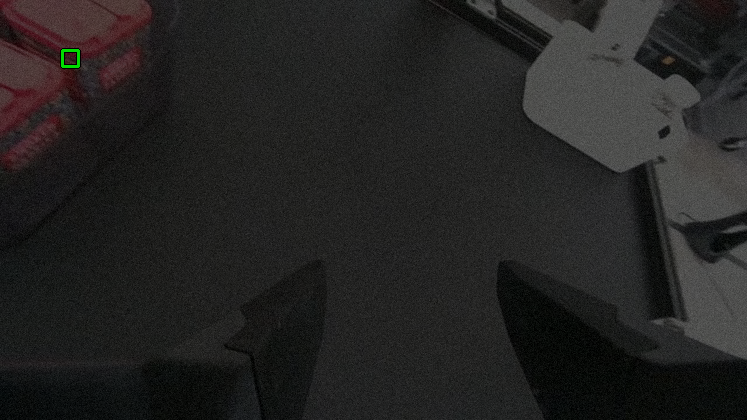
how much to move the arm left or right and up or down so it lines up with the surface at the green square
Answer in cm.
18.4 centimeters left and 6.2 centimeters up

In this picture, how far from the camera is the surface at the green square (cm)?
21.4 centimeters

